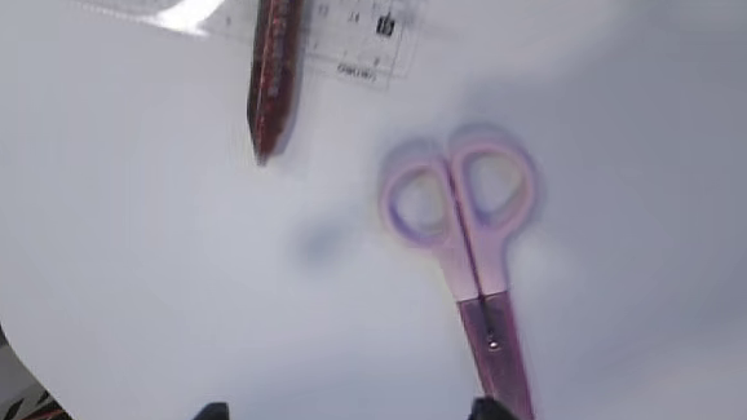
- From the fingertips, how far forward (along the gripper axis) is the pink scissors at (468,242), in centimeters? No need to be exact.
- 11 cm
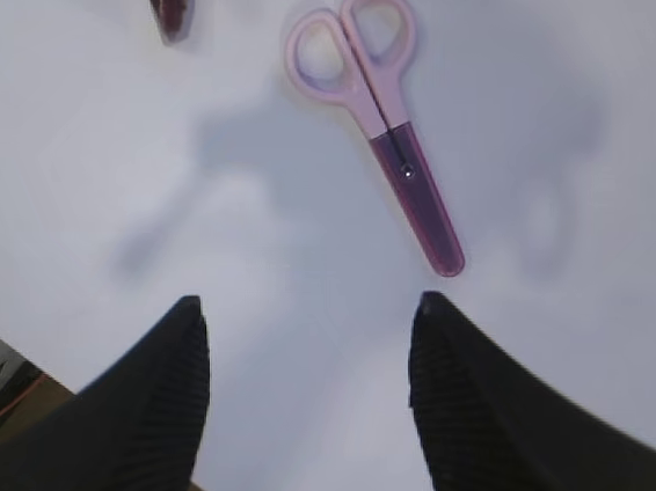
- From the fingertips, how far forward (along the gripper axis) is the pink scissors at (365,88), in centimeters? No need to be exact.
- 12 cm
